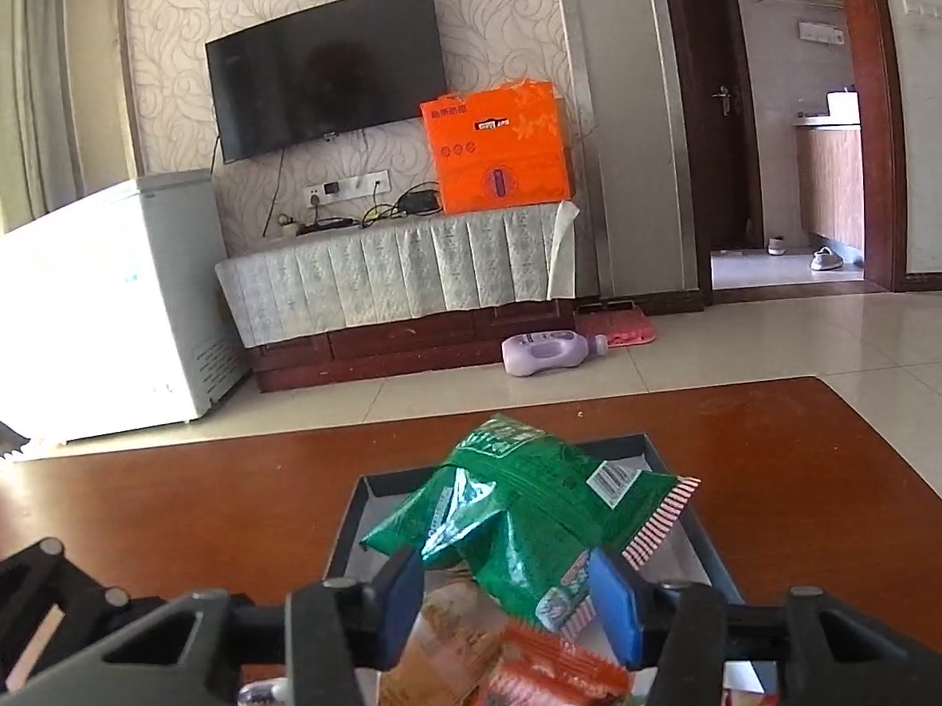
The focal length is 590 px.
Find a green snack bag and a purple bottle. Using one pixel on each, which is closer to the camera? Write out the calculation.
Green snack bag: at (516, 504), depth ~ 24.1 cm
Purple bottle: at (529, 353), depth ~ 182.2 cm
Comparison: 24.1 < 182.2
Closer: green snack bag
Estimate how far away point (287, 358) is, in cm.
205.8
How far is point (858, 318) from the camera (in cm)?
197.3
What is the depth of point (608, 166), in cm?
206.7
